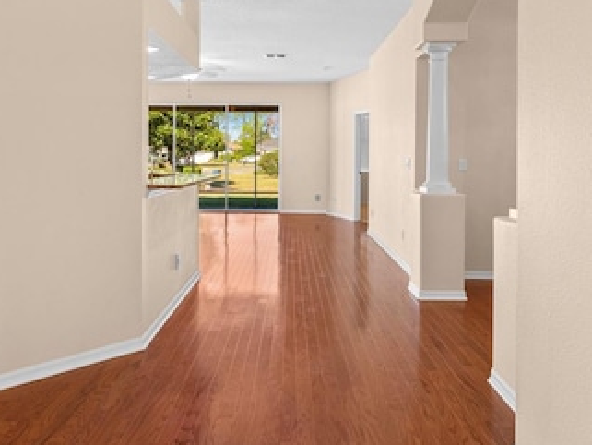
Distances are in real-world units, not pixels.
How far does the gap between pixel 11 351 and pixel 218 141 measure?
840 cm

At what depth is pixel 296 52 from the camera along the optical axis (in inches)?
296

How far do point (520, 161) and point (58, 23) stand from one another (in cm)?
260

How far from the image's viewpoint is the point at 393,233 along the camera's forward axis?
6.58 m

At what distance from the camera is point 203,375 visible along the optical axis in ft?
10.4

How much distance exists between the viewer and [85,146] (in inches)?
122

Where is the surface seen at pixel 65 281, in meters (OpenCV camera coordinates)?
(-1.37, 0.34, 3.13)

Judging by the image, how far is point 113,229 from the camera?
328cm

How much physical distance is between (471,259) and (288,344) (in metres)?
2.74

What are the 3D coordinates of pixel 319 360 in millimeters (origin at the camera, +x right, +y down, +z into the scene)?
(145, 845, 3399)

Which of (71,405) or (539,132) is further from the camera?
(71,405)

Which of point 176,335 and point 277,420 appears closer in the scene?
point 277,420

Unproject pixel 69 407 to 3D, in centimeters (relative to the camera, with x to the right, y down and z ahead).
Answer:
(-115, 92, 275)

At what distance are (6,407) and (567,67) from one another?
3.00m

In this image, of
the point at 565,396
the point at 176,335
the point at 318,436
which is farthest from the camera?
the point at 176,335

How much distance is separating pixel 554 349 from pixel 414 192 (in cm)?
329

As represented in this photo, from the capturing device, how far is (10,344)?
9.77 ft

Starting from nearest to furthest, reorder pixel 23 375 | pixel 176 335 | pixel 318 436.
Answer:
pixel 318 436
pixel 23 375
pixel 176 335

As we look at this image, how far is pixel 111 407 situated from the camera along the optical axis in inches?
109

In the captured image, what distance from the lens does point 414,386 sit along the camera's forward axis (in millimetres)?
3075

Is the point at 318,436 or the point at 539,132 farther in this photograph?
the point at 318,436

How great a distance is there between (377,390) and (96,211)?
6.38 ft

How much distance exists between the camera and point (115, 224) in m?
3.29
